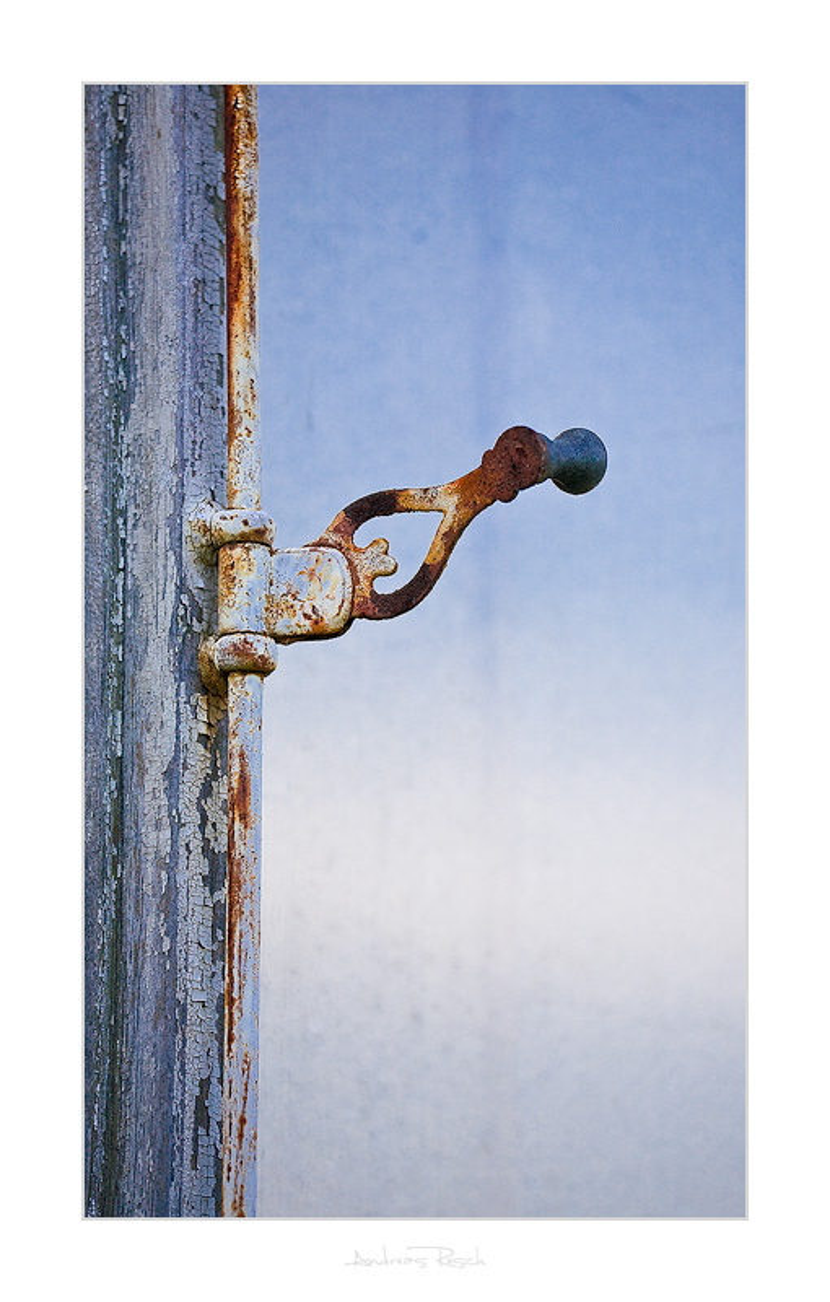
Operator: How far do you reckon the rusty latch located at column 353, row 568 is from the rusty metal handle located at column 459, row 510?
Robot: 49 millimetres
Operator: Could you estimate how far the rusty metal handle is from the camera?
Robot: 846 millimetres
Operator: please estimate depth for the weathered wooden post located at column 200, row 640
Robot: 831 millimetres
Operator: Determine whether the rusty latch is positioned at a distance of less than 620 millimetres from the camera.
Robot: No
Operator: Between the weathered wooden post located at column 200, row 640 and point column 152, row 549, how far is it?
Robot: 43 millimetres
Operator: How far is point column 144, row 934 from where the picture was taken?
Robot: 827 millimetres
